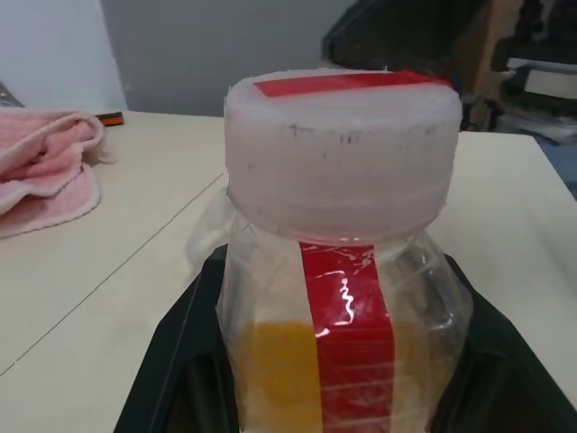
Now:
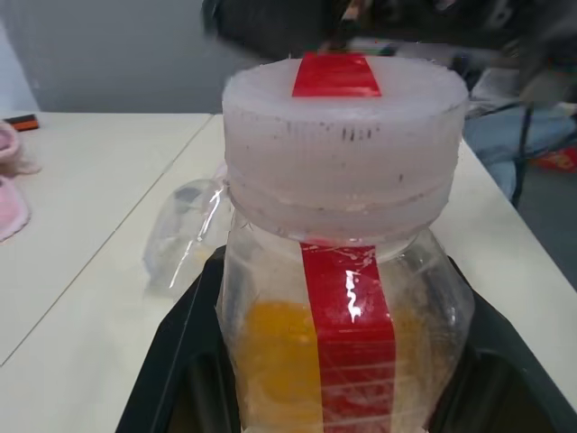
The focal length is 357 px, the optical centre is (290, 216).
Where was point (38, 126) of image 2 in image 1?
[122, 123]
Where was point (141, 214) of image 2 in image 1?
[196, 209]
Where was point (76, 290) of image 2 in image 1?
[125, 273]
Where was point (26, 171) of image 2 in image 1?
[105, 161]
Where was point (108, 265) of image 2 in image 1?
[158, 254]
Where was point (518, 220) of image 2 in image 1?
out of view
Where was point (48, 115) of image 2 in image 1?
[133, 113]
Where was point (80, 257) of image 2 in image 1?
[135, 243]
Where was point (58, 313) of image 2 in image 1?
[106, 292]
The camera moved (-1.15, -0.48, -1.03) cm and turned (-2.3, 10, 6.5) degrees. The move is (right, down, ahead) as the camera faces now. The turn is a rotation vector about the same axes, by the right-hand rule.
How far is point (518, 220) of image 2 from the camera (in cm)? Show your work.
Match in image 1: out of view, so can't triangulate
Estimated depth ≈ 35.4 cm
